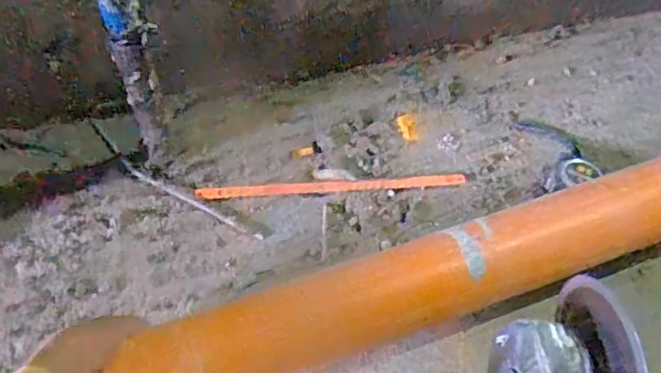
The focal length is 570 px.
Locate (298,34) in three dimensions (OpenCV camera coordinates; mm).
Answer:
(-41, -192, 714)

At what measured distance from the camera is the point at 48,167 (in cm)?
62.2

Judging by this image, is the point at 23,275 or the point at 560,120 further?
the point at 560,120

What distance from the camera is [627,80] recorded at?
2.544 ft

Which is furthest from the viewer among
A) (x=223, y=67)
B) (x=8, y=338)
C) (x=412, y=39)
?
(x=412, y=39)

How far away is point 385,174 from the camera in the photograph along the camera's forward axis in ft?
2.26

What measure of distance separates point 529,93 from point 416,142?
0.18 meters

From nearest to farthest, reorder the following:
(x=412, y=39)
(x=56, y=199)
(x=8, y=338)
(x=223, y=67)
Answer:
(x=8, y=338) < (x=56, y=199) < (x=223, y=67) < (x=412, y=39)

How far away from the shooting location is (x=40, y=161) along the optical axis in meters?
0.62

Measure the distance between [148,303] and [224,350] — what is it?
0.432ft

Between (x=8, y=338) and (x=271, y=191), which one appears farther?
(x=271, y=191)

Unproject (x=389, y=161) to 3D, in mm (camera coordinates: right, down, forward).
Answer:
(73, -31, 697)

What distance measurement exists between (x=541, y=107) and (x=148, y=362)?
579 mm

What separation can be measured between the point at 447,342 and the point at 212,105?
381 millimetres

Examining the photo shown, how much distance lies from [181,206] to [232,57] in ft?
0.65

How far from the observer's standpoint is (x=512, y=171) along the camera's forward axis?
2.294 feet

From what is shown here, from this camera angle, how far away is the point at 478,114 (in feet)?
2.44

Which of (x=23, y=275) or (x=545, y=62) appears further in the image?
(x=545, y=62)

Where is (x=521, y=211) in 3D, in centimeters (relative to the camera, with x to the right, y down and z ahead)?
(19.8, 2.6, 58.9)

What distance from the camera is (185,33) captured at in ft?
2.17

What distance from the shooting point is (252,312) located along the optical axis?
0.50 meters

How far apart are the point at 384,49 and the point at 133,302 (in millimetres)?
443

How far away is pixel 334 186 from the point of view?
0.66m
